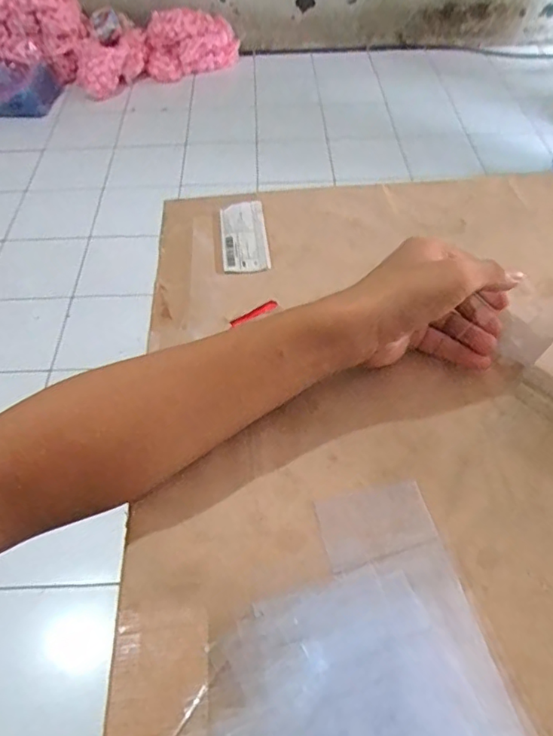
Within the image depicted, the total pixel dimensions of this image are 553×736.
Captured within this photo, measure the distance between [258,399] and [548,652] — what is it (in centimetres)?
19.7

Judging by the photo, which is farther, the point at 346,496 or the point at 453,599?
the point at 346,496

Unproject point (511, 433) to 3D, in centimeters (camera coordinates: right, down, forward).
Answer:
(14.9, 4.2, 34.3)

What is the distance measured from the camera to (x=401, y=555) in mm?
297

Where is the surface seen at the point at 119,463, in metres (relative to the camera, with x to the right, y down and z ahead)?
(-0.088, 0.054, 0.304)

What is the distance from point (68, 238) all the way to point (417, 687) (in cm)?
226.9

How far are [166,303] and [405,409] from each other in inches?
8.08

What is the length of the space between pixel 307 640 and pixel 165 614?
0.245ft

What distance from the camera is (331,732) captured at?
241 millimetres

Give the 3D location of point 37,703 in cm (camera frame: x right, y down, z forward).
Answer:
(-50.0, 70.1, 113.0)

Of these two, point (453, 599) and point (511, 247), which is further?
point (511, 247)

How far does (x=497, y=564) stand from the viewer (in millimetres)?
291

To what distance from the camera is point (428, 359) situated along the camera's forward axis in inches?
14.93

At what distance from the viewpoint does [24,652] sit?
1.18 metres

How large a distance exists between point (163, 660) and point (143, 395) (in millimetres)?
136

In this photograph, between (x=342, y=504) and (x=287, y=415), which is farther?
(x=287, y=415)

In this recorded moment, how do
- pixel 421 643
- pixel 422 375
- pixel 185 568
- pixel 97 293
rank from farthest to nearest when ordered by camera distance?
pixel 97 293 > pixel 422 375 > pixel 185 568 > pixel 421 643

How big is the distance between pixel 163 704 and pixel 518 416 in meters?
0.26

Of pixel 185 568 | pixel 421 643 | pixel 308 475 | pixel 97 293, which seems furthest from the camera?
pixel 97 293

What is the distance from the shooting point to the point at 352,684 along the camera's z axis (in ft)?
0.83

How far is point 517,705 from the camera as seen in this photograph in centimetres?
24.9

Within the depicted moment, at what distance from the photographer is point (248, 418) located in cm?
33.5

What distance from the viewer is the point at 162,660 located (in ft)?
0.89
